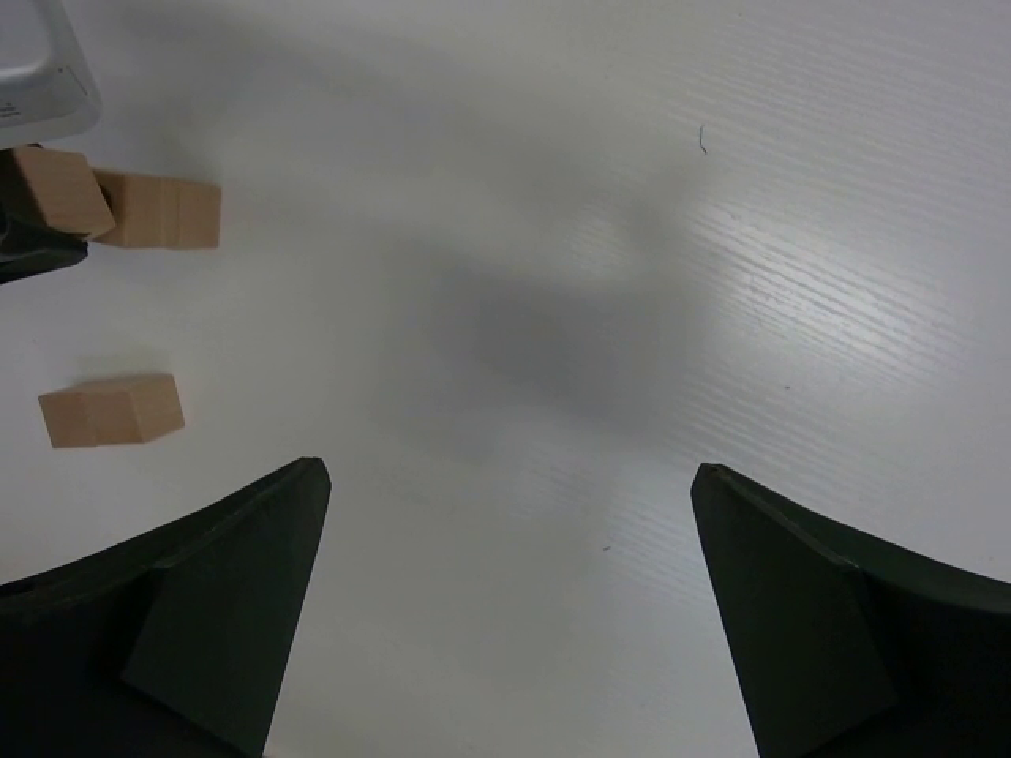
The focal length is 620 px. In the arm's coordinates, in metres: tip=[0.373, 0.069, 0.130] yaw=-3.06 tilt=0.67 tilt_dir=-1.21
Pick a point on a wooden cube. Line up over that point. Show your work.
Wooden cube: at (135, 409)
Going straight down, the gripper lands at: (575, 368)
Offset right in the picture ≈ -0.220 m
Offset up in the picture ≈ -0.025 m
Picture right, in the arm's axes = (cos(yaw), sin(yaw)) = (cos(-3.06), sin(-3.06)) = (-0.997, -0.082)
Picture up, in the arm's axes = (-sin(yaw), cos(yaw)) = (0.082, -0.997)
Move = offset right * picture right + offset up * picture up = -0.220 * (-0.997, -0.082) + (-0.025) * (0.082, -0.997) = (0.217, 0.043) m
New position = tip + move = (0.373, 0.069) + (0.217, 0.043) = (0.590, 0.112) m
Distance to move = sqrt(0.217^2 + 0.043^2) = 0.221 m
Already lined up (within 0.02 m)? 0.221 >= 0.02, so no
